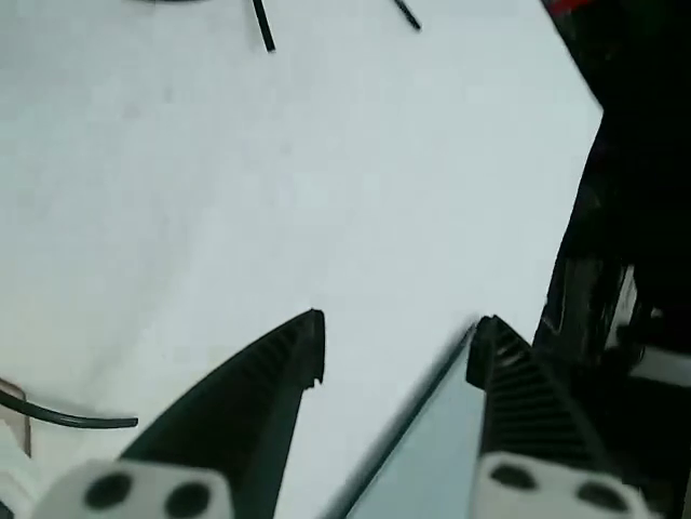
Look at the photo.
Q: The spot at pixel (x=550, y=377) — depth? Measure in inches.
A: Roughly 4.0in from the viewpoint.
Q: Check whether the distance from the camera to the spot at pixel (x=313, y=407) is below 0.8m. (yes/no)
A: Yes
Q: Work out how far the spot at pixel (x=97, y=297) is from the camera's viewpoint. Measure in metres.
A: The spot at pixel (x=97, y=297) sits about 0.251m away.
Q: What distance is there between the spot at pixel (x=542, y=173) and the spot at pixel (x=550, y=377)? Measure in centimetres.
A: Estimated: 51.0cm.
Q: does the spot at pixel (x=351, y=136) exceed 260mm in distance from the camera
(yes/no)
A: Yes
